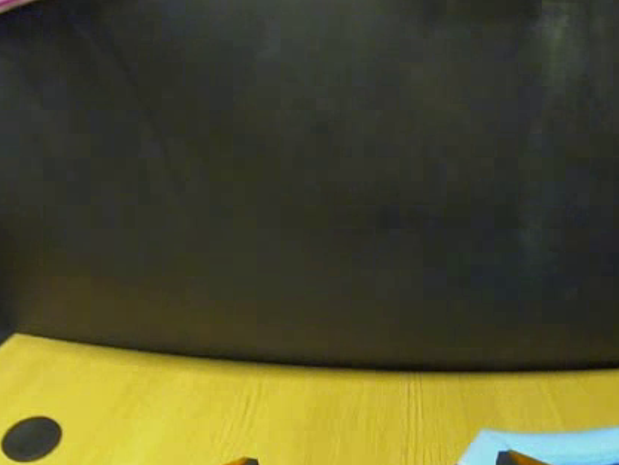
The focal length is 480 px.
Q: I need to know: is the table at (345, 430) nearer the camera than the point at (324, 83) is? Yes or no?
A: no
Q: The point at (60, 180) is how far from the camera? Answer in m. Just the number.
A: 0.282
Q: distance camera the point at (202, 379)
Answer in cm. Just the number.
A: 33.8
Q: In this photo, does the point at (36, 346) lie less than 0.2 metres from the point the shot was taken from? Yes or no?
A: no
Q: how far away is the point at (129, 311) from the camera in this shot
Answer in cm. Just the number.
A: 33.0
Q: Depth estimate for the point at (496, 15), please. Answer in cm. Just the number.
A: 20.2
